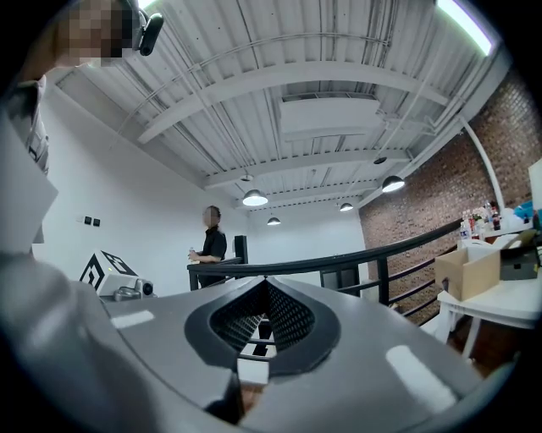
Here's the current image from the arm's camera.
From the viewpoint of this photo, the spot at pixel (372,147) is 8 feet away.
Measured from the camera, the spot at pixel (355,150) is 8 feet away.
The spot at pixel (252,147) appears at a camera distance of 8 feet.
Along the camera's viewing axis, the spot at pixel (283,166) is 9 feet out.
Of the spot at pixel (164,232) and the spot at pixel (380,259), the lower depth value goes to the spot at pixel (380,259).
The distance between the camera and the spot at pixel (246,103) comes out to 5 feet.
